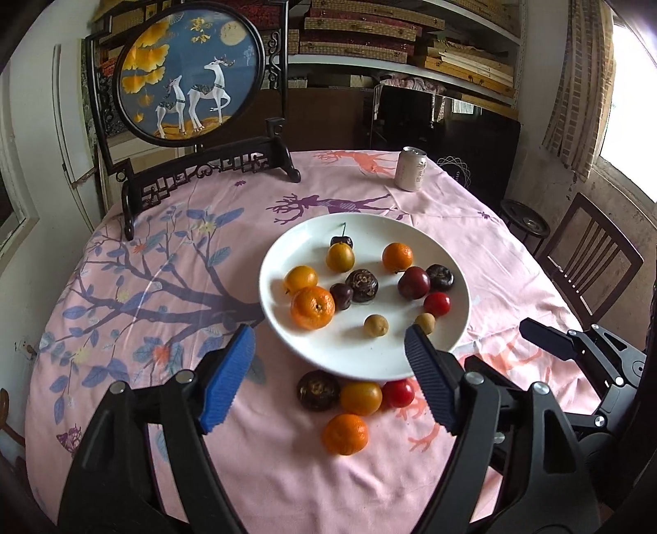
Between point x=258, y=193 and point x=274, y=208, what's the distance?
1: 7.4 centimeters
2: 5.3 centimeters
-> 1
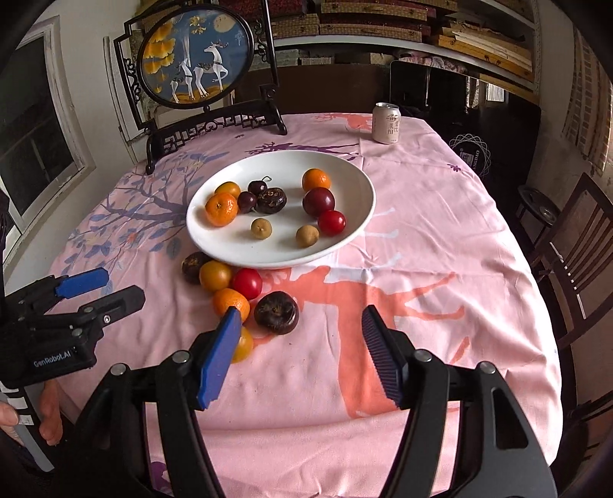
Between point x=252, y=280 and point x=340, y=322, what's the distance?
1: 4.6 centimeters
2: 9.3 centimeters
-> 2
